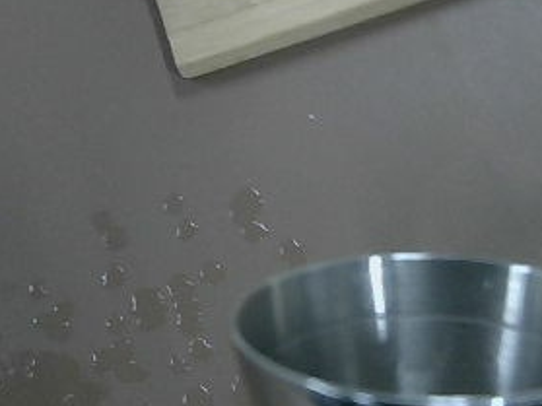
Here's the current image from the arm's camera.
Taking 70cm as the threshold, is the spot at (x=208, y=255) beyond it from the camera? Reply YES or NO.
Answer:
NO
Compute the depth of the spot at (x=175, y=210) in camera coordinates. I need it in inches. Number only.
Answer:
18.2
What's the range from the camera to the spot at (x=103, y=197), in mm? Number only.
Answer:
469
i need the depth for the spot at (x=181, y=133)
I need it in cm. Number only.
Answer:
47.2
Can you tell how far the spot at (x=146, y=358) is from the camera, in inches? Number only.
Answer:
17.4
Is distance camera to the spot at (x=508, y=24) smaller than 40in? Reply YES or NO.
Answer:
YES
